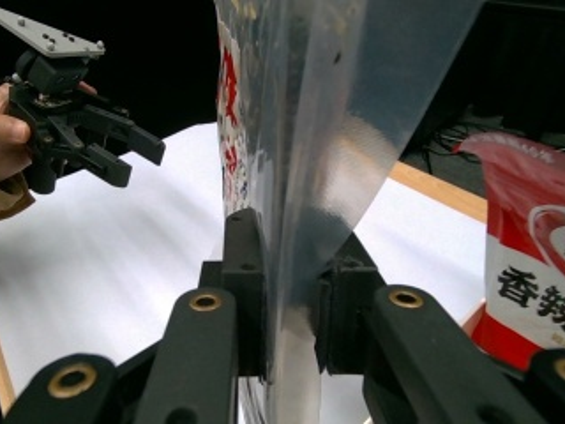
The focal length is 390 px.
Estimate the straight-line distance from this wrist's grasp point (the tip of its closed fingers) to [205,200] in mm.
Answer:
428

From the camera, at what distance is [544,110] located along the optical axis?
6.282 feet

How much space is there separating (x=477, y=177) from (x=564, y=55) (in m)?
0.63

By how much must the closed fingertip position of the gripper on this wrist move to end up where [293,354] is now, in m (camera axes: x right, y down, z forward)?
(0.004, 0.025, -0.027)

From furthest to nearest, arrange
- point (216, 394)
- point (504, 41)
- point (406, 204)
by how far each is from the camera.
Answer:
point (504, 41) > point (406, 204) > point (216, 394)

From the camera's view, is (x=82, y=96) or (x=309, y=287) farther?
(x=82, y=96)

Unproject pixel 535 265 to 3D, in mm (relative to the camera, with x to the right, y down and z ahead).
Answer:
(168, 36, 270)

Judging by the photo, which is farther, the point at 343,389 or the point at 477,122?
the point at 477,122

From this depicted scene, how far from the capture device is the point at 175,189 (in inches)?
21.56

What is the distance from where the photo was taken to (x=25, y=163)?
35.2cm

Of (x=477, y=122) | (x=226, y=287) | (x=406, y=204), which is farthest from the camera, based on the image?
(x=477, y=122)

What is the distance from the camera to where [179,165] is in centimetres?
59.9

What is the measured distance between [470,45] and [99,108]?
183.3 cm

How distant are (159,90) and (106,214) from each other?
2.993ft

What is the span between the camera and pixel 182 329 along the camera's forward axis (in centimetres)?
6.2

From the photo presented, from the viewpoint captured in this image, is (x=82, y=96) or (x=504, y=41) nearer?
(x=82, y=96)

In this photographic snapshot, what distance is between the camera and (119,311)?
1.254 feet

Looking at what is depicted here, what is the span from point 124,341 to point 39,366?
78 millimetres

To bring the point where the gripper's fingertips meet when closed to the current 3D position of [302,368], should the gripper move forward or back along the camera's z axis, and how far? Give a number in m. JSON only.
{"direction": "back", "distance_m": 0.024}

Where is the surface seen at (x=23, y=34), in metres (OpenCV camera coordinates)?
(-0.212, -0.146, 0.295)

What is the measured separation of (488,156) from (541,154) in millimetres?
42

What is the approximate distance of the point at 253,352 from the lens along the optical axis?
0.269 ft

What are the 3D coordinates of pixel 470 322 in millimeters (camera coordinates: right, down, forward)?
(151, 89, 323)

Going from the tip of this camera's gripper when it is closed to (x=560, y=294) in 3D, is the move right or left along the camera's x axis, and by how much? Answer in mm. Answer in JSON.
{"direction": "right", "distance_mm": 177}

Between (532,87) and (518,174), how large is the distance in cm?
203.6

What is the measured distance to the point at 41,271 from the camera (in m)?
0.42

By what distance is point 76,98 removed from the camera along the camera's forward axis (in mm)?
347
